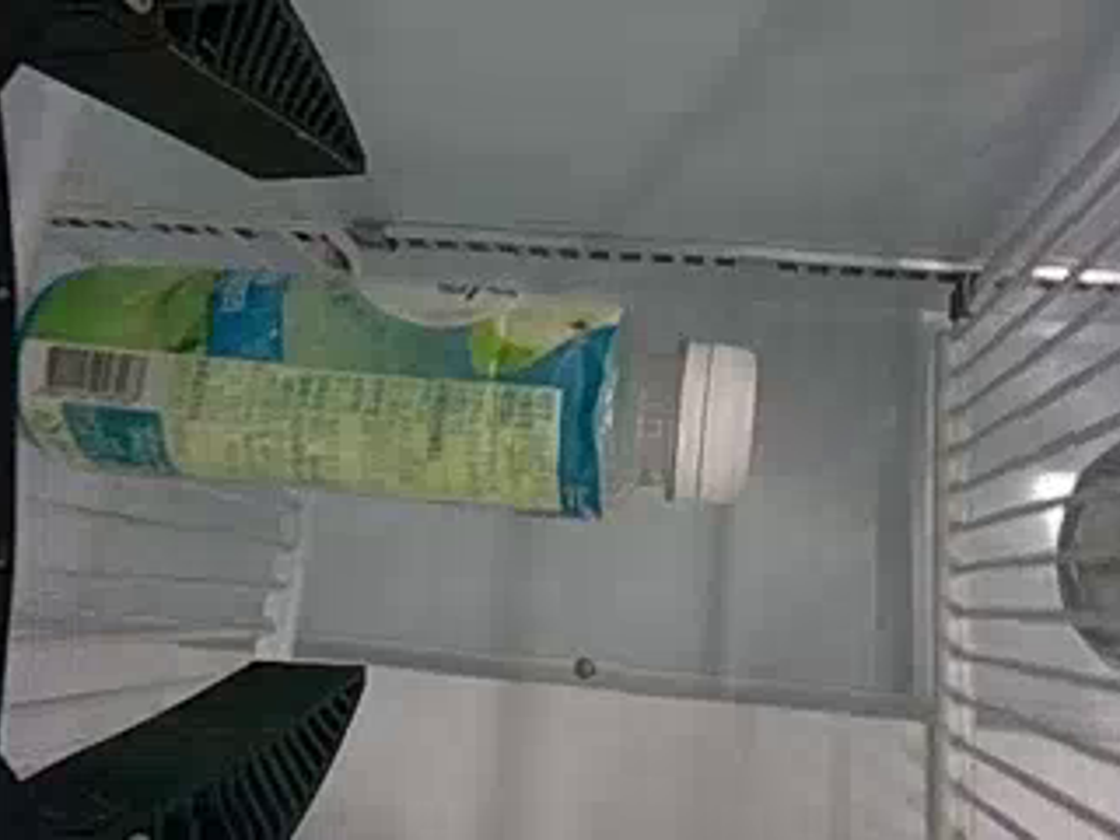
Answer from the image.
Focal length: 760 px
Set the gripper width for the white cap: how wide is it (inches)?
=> 0.6
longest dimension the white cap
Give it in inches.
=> 1.4
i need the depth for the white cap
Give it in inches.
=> 7.2
